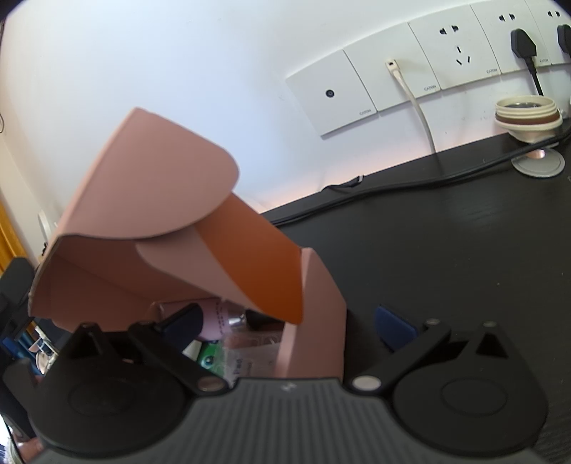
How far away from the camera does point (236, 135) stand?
1.220ft

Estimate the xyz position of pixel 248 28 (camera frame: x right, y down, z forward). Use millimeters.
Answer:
(-50, -275, 254)

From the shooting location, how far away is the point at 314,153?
349mm

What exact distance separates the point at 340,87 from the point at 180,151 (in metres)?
0.262

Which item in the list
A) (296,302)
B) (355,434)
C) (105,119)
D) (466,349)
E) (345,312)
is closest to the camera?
(355,434)

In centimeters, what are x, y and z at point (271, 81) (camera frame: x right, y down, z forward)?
(-2.0, -21.1, 29.8)

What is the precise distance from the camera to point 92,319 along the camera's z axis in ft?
0.542

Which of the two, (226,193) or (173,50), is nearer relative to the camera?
(226,193)

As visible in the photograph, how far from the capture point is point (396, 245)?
19.6 centimetres

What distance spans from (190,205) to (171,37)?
0.396m

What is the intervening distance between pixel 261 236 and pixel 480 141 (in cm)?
28.0

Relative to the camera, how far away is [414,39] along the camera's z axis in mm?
197

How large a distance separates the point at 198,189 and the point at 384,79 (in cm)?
27.2

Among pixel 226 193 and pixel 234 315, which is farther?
pixel 234 315

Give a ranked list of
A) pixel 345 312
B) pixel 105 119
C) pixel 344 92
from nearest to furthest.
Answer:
pixel 345 312 < pixel 344 92 < pixel 105 119

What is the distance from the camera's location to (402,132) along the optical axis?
0.921ft

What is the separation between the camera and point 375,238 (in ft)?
0.710

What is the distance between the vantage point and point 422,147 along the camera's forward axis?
0.281 m

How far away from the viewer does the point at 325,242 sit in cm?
25.8

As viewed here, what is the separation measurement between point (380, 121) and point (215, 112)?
0.240 metres

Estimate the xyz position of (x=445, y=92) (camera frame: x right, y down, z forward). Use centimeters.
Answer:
(17.9, -17.0, 22.4)

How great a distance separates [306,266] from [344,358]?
0.062m

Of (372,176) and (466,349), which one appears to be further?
(372,176)
